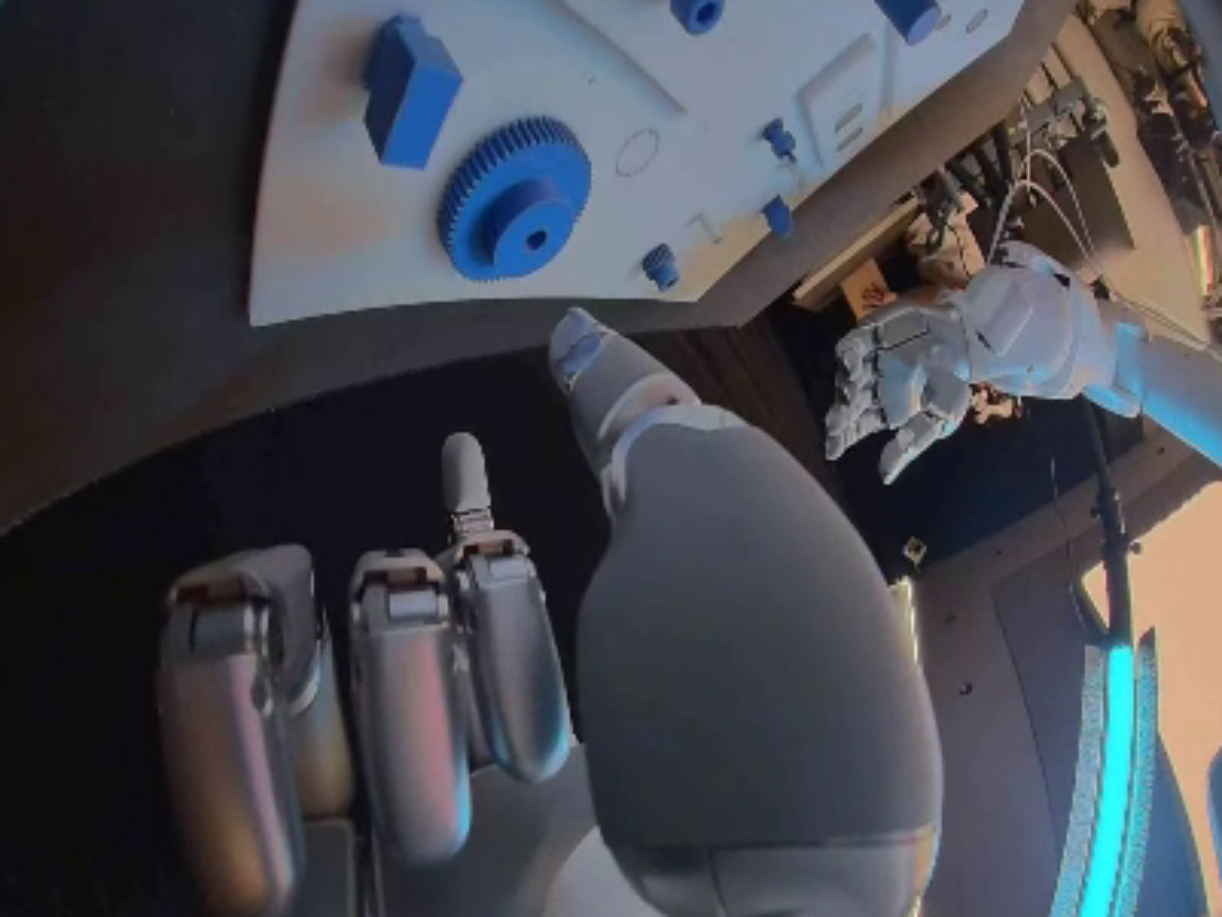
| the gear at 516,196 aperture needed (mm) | 55 |
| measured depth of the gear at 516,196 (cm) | 12.3 |
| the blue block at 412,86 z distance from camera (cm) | 6.3 |
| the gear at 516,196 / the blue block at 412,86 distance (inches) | 2.5 |
